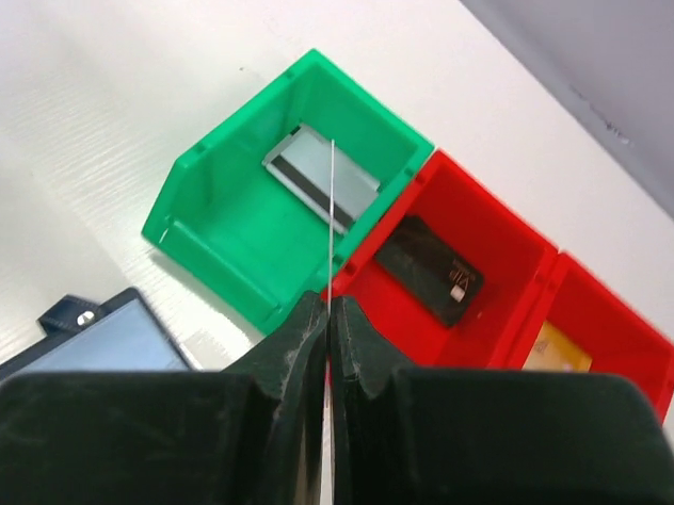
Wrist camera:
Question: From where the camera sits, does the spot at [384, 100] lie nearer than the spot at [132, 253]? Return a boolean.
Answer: False

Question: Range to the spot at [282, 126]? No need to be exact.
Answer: 34 cm.

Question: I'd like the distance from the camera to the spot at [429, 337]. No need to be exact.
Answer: It's about 34 cm away.

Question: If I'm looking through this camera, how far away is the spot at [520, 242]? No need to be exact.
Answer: Roughly 32 cm.

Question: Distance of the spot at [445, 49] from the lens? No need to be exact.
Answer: Roughly 47 cm.

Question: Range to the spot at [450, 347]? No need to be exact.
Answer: It's roughly 33 cm from the lens.

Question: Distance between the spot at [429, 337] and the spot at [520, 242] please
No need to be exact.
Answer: Close to 10 cm.

